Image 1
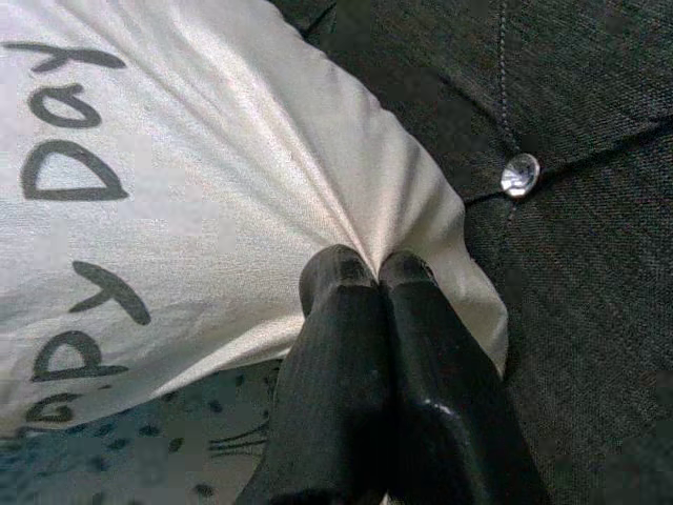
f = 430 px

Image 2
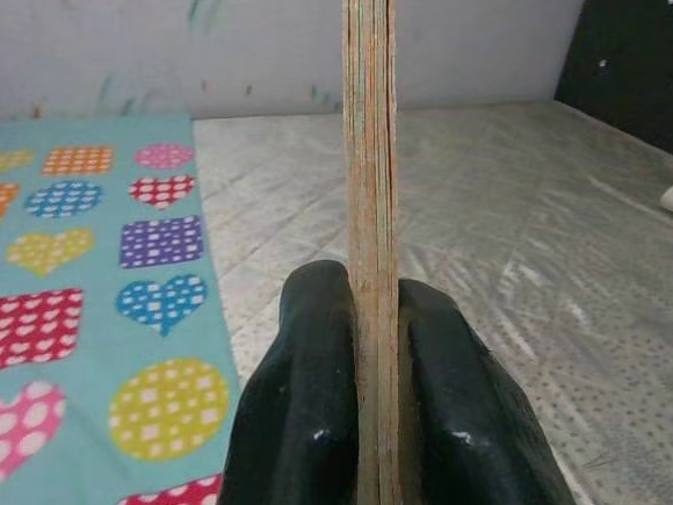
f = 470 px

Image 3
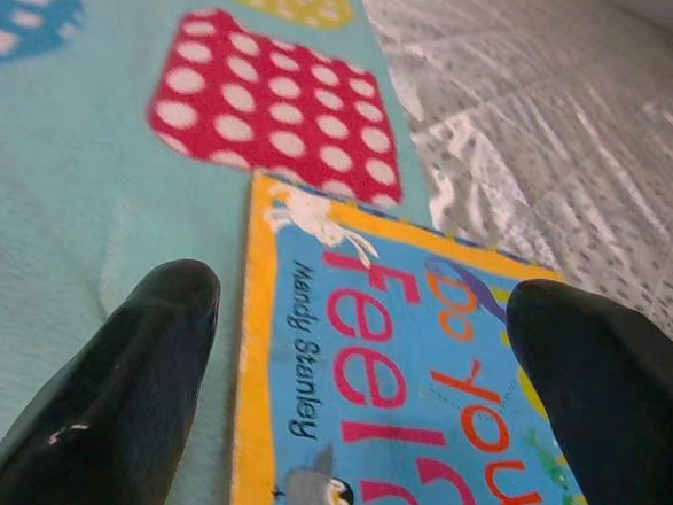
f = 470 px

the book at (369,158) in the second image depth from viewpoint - 3.5 inches
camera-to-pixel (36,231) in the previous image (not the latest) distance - 30.0 inches
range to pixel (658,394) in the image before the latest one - 22.5 inches
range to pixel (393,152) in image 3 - 10.9 inches
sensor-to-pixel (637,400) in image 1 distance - 5.3 inches
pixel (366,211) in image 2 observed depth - 3.4 inches
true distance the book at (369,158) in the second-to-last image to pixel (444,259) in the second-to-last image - 27.9 inches
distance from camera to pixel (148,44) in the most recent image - 9.6 inches
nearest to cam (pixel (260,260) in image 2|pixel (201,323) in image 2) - pixel (201,323) in image 2
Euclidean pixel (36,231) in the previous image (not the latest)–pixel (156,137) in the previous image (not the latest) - 15.7 inches
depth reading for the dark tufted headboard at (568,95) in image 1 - 5.8 inches
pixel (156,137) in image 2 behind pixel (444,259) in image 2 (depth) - 12.1 inches
